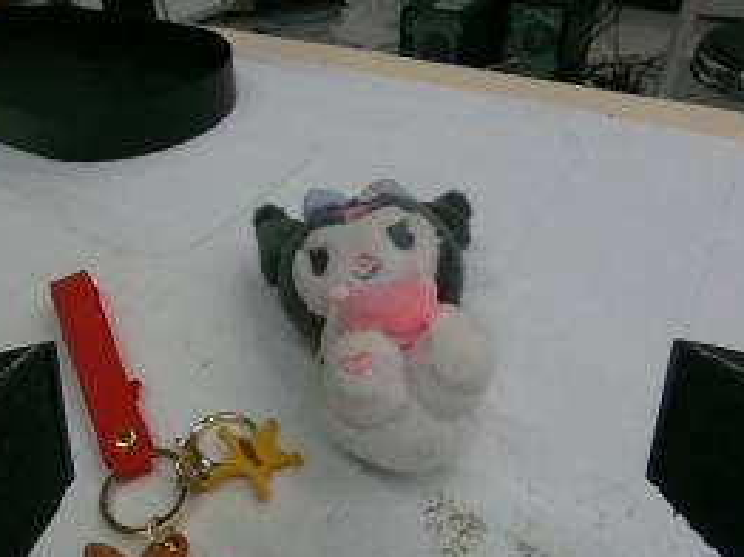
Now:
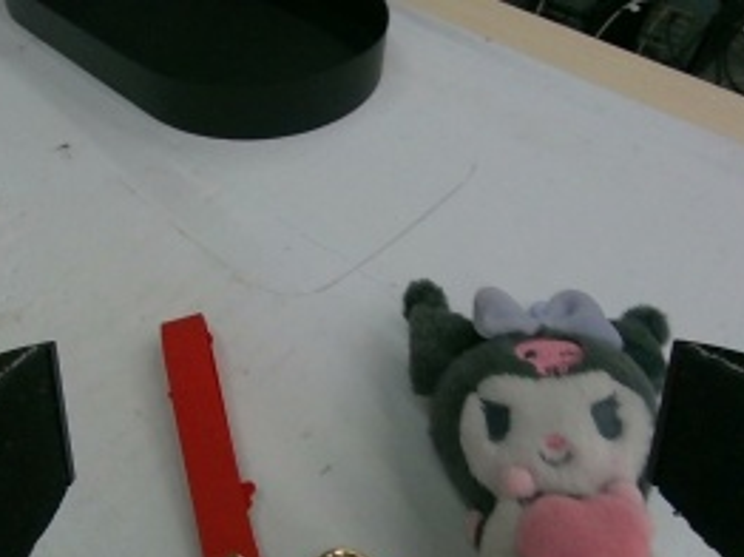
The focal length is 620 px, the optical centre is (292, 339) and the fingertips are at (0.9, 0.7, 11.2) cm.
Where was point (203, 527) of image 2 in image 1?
[95, 417]
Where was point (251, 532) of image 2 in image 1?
[140, 416]
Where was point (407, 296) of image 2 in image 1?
[255, 219]
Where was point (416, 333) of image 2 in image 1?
[262, 239]
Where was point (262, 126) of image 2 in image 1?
[135, 145]
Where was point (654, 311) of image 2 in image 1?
[457, 193]
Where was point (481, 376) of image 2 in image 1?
[304, 236]
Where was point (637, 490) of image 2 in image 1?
[432, 281]
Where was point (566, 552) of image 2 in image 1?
[368, 311]
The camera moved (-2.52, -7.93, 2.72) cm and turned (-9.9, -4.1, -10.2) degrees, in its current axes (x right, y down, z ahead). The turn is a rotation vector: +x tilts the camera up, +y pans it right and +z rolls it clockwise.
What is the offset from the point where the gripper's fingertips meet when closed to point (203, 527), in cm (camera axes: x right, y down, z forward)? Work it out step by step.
Same point in image 1: (95, 417)
Lens distortion: small
Corrected for the turn = (95, 417) rotated by (9.9, 4.1, 10.2) degrees = (142, 278)
Parallax in y = 278 - 527 = -249 px
Pixels from centre = 278 - 339 = -61 px
Depth = (focal length * move down - pixels from centre * move ahead) / parallax = (620 * (-7.93) - (-61) * 2.72) / (-249) = (-4916.6 - (-165.92)) / (-249) = -4750.68 / (-249) = 19.1 cm
Right of the camera = (x - centre x) * depth / focal length = (203 - 292) * 19.1 / 620 = -2.7 cm
Down from the camera = (y - centre y) * depth / focal length = (527 - 339) * 19.1 / 620 = 5.8 cm
From the fingertips = (right, down, depth) - fingertips = (-2.7, 5.8, 19.1) - (0.9, 0.7, 11.2) = (-3.6, 5.1, 7.9) cm
Would the fingertips close on that exact spot? no
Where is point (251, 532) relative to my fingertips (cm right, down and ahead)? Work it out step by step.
Same point in image 1: (140, 416)
Lens distortion: small
Corrected for the turn = (140, 416) rotated by (9.9, 4.1, 10.2) degrees = (185, 285)
Parallax in y = 285 - 532 = -247 px
Pixels from centre = 285 - 339 = -54 px
Depth = (focal length * move down - pixels from centre * move ahead) / parallax = (620 * (-7.93) - (-54) * 2.72) / (-247) = (-4916.6 - (-146.88)) / (-247) = -4769.72 / (-247) = 19.3 cm
Right of the camera = (x - centre x) * depth / focal length = (251 - 292) * 19.3 / 620 = -1.3 cm
Down from the camera = (y - centre y) * depth / focal length = (532 - 339) * 19.3 / 620 = 6.0 cm
From the fingertips = (right, down, depth) - fingertips = (-1.3, 6.0, 19.3) - (0.9, 0.7, 11.2) = (-2.2, 5.3, 8.1) cm
Would the fingertips close on that exact spot? no
